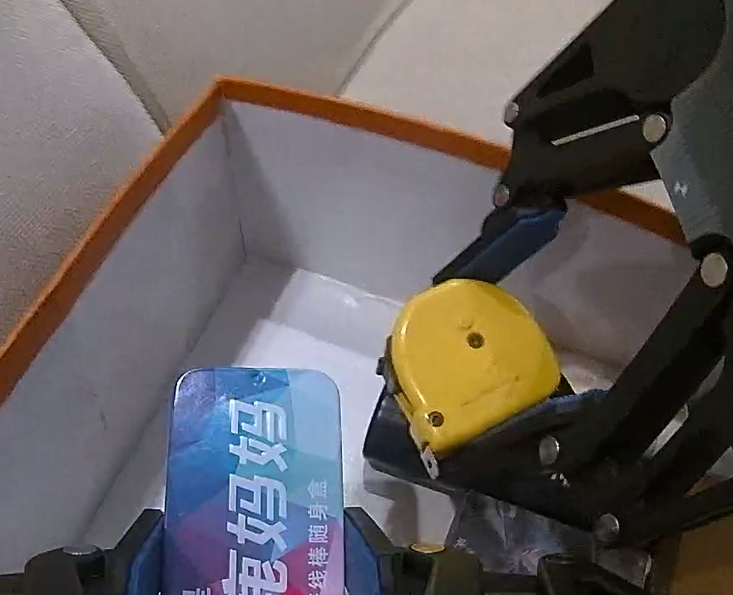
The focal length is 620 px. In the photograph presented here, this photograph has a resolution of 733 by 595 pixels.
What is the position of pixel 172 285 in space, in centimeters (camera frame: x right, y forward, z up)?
(-8.4, 25.8, 0.6)

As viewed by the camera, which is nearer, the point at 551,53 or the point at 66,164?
the point at 66,164

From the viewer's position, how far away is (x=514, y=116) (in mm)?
184

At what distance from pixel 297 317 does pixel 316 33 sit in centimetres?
25.0

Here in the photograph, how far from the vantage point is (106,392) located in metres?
0.229

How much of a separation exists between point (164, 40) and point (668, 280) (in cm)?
29.6

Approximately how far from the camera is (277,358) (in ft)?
0.919

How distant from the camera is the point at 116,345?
230 mm

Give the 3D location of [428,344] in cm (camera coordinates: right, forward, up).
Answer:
(1.9, 18.8, -1.4)

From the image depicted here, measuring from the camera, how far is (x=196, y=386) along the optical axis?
0.144m

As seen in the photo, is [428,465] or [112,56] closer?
[428,465]

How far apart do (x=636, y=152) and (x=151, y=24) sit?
290mm

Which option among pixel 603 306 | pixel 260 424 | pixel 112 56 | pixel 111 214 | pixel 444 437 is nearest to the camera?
pixel 260 424

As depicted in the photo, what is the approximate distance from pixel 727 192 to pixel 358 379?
192 millimetres

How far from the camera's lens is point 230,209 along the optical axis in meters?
0.279

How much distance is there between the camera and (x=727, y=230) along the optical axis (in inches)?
4.33

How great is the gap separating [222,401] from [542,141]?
117 mm

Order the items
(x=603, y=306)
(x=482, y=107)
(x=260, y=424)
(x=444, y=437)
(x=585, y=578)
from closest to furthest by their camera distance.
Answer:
(x=585, y=578) → (x=260, y=424) → (x=444, y=437) → (x=603, y=306) → (x=482, y=107)

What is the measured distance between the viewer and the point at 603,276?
9.14 inches

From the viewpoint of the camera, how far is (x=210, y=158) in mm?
249

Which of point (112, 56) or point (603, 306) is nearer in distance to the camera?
point (603, 306)

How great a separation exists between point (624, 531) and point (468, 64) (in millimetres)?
397

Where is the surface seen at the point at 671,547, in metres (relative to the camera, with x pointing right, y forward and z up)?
(0.135, 0.224, -0.100)
